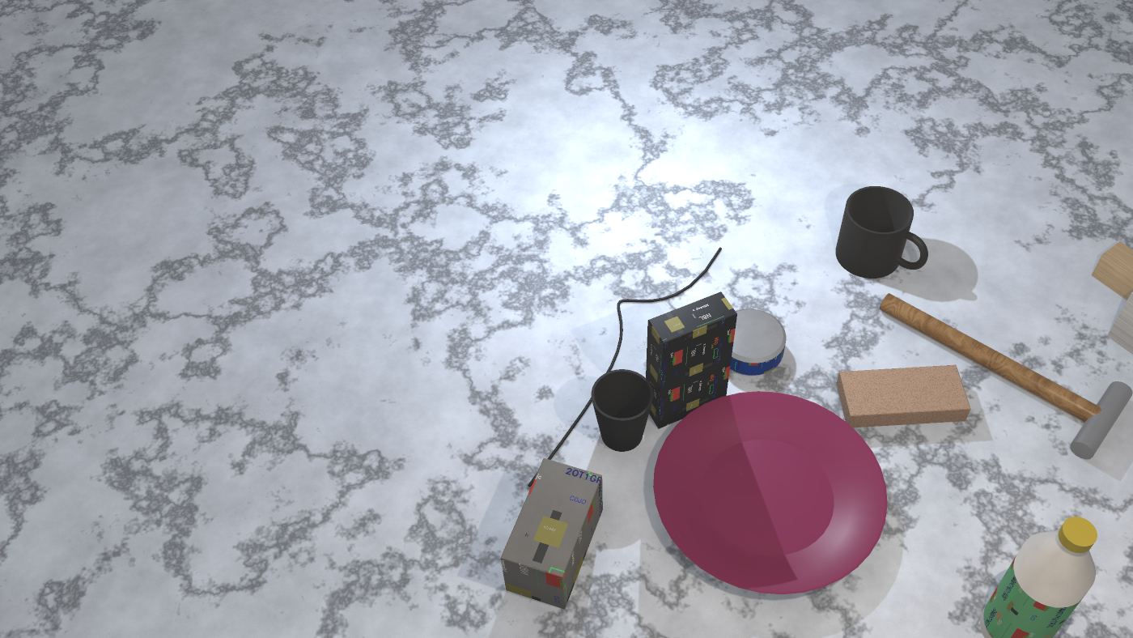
How far does the hammer at <1023, 376> lie from the point of view of this shot in m? Answer in JSON.
=> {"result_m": 1.35}
I want to know how far the box at <553, 533> is from the camera. Measure in m. Answer in JSON.
=> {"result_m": 1.18}
The point at <1068, 248> — depth in m? Answer in JSON.
=> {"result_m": 1.50}
